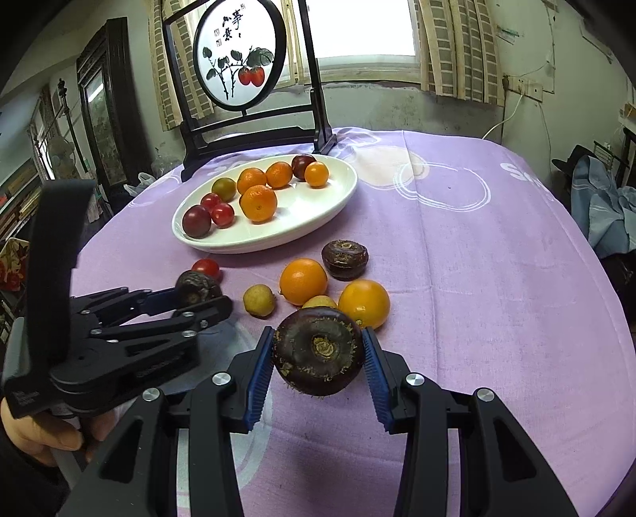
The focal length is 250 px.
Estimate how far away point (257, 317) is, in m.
0.200
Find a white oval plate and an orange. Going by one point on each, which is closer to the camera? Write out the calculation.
White oval plate: at (305, 208), depth: about 30.2 cm
Orange: at (303, 278), depth: about 18.8 cm
Depths: 18.8 < 30.2
Closer: orange
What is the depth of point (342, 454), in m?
0.116
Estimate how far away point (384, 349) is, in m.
0.166
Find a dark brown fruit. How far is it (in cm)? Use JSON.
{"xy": [318, 348], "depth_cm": 10.3}
